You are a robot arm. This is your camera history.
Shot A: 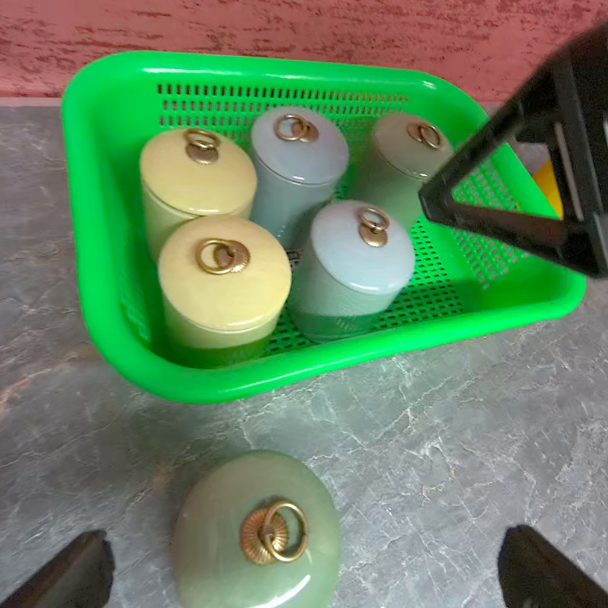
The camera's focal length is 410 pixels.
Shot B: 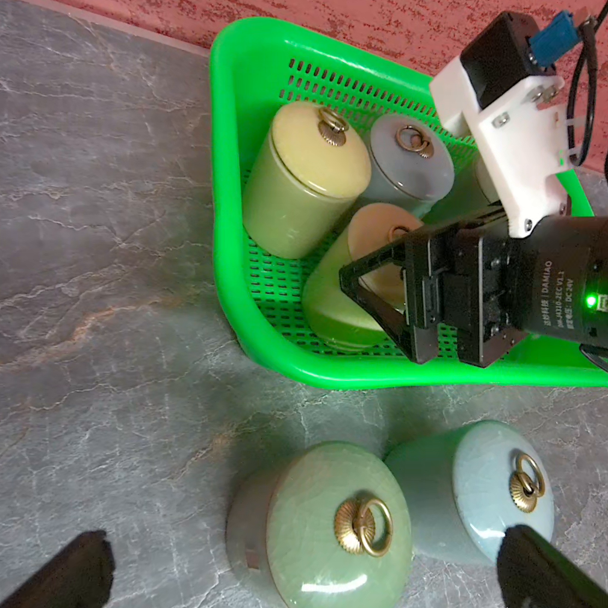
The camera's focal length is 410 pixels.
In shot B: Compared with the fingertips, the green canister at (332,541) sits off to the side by 13 millimetres to the right.
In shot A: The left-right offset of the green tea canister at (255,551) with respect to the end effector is 21 millimetres to the left.
